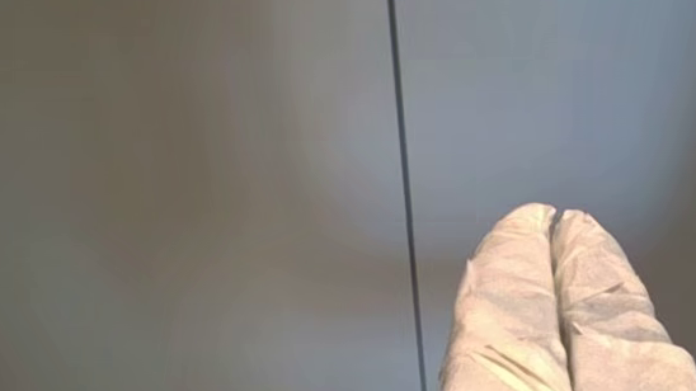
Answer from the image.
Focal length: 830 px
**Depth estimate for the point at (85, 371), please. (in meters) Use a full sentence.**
The distance between the lens and the point at (85, 371) is 0.758 meters.

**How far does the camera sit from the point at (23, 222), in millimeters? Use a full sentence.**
From the lens, the point at (23, 222) is about 648 millimeters away.

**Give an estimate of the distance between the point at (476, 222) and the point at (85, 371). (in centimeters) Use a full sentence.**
The segment joining the point at (476, 222) and the point at (85, 371) has a length of 37.7 centimeters.

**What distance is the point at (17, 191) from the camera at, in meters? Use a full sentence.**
In camera coordinates, the point at (17, 191) has a depth of 0.628 meters.

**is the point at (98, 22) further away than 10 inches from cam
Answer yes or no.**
yes

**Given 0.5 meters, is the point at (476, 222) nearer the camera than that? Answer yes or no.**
no

